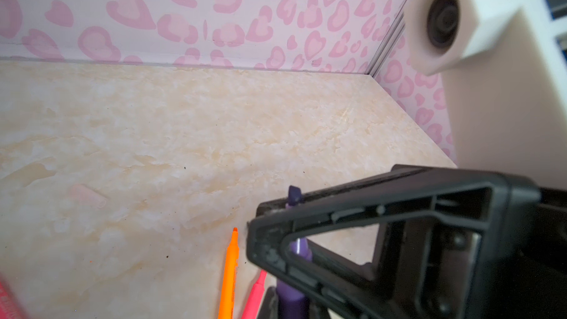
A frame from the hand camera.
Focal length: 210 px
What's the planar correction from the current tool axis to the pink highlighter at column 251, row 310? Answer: 4.4cm to the left / 14.0cm down.
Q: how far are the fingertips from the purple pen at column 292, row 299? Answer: 1.4cm.
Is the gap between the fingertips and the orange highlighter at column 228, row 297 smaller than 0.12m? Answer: No.
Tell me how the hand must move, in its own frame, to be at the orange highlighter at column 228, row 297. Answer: 6.9cm to the left / 12.6cm down / 9.3cm forward.
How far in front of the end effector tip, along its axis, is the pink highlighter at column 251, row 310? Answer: 8.8cm.
